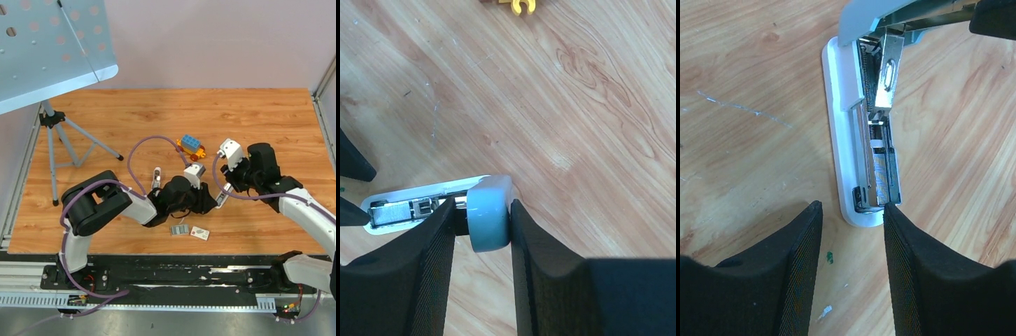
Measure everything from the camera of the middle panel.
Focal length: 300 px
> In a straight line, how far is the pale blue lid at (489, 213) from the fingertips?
~22 millimetres
